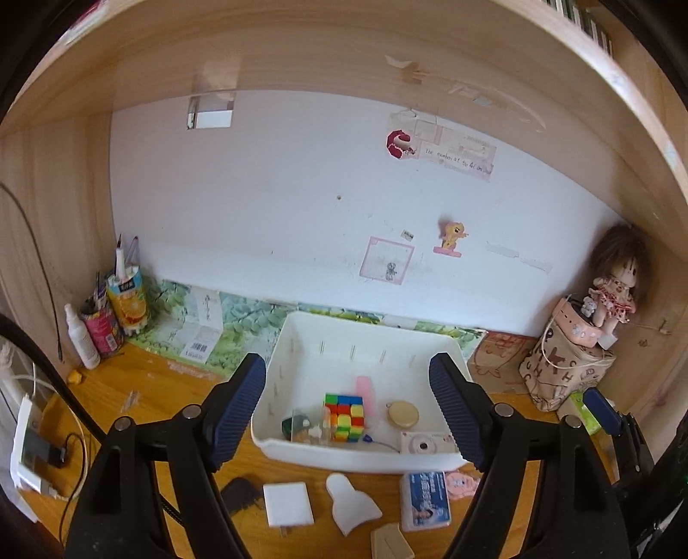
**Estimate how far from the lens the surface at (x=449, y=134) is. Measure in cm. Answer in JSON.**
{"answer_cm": 31}

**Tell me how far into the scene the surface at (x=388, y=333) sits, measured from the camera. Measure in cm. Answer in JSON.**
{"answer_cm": 46}

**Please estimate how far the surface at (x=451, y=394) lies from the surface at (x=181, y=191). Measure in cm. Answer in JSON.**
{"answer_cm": 46}

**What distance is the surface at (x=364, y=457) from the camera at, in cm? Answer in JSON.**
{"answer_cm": 26}

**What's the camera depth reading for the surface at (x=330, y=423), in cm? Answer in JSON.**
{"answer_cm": 31}

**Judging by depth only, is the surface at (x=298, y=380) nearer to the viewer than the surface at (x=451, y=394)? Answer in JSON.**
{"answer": false}

